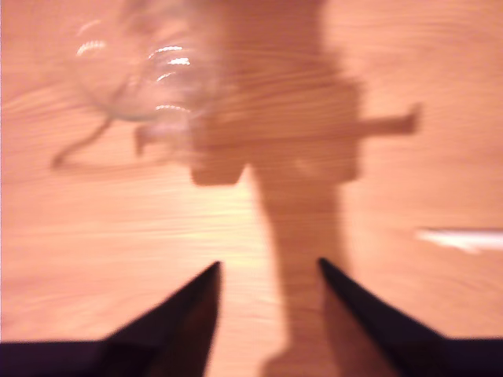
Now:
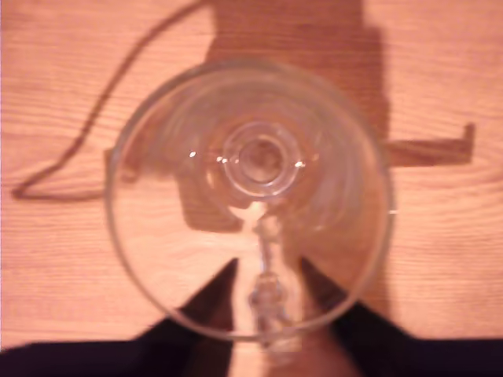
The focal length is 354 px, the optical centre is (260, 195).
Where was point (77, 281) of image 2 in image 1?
[60, 193]
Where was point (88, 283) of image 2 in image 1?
[69, 193]
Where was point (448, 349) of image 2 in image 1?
on the gripper
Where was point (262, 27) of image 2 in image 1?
out of view
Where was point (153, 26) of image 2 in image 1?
out of view
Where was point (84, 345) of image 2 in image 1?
on the gripper
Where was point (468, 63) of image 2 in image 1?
out of view
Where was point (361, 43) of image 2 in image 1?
out of view
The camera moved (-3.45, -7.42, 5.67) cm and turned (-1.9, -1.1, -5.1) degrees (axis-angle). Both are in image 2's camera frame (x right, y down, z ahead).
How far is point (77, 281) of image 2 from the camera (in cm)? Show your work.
Match in image 1: (60, 193)
Lens distortion: small
With the camera's turn undone = (60, 193) rotated by (1.9, 1.1, 5.1) degrees = (70, 164)
Shift in y = 164 − 281 = -117 px
Pixels from centre = 164 − 195 = -31 px
Depth = (focal length × move down − pixels from centre × move ahead) / shift = (354 × (-7.42) − (-31) × 5.67) / (-117) = (-2626.68 − (-175.77)) / (-117) = -2450.91 / (-117) = 20.9 cm
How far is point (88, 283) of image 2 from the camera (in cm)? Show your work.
Match in image 1: (69, 193)
Lens distortion: small
With the camera's turn undone = (69, 193) rotated by (1.9, 1.1, 5.1) degrees = (79, 165)
Shift in y = 165 − 283 = -118 px
Pixels from centre = 165 − 195 = -30 px
Depth = (focal length × move down − pixels from centre × move ahead) / shift = (354 × (-7.42) − (-30) × 5.67) / (-118) = (-2626.68 − (-170.1)) / (-118) = -2456.58 / (-118) = 20.8 cm
